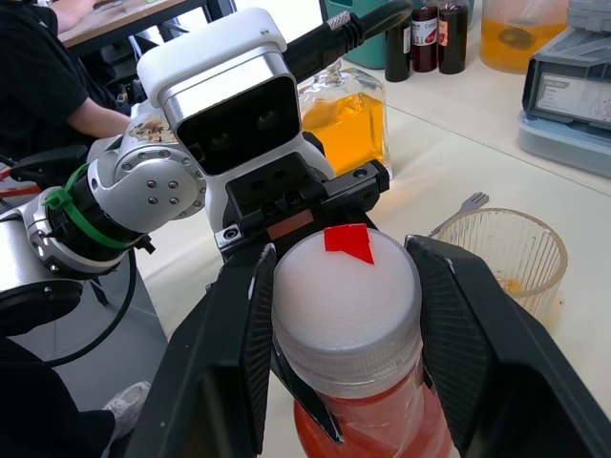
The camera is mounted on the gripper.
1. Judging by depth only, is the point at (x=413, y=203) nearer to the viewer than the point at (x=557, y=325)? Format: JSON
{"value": false}
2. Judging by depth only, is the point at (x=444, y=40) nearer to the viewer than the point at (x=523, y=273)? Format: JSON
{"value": false}
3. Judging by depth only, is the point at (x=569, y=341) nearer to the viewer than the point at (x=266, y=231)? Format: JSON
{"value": false}
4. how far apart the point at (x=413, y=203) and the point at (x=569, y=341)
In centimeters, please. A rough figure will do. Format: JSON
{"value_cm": 18}
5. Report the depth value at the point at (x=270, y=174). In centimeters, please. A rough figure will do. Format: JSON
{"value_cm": 14}
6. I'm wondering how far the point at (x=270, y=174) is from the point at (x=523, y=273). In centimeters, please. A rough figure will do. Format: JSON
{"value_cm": 19}
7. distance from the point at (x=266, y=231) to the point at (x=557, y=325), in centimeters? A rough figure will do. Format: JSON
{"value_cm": 24}
